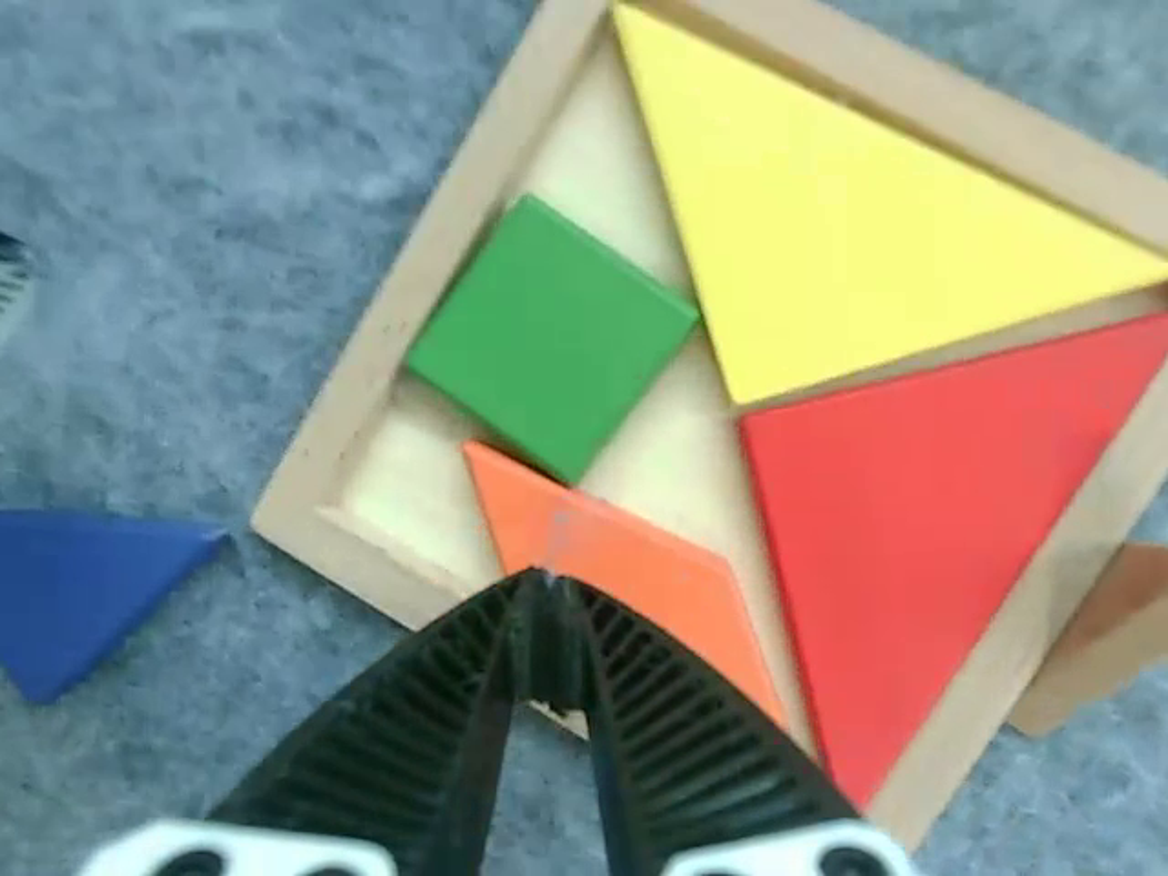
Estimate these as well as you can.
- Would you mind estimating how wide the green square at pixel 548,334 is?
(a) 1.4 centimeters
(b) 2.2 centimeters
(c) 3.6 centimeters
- c
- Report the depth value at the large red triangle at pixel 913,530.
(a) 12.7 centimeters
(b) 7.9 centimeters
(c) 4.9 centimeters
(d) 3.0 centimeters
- a
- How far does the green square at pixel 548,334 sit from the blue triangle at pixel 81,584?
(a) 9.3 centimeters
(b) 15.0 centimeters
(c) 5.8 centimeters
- a
